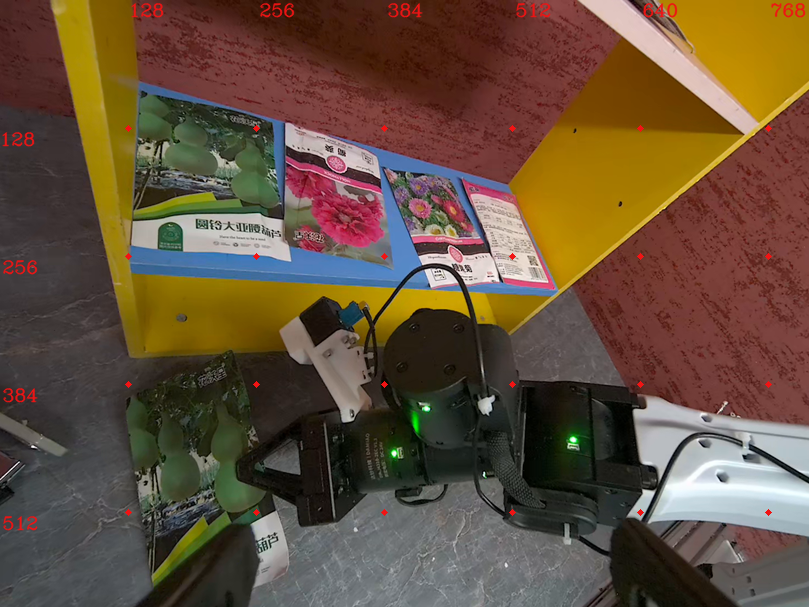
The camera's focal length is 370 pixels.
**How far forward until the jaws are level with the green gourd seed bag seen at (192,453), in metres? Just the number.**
0.195

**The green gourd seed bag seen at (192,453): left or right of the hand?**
left

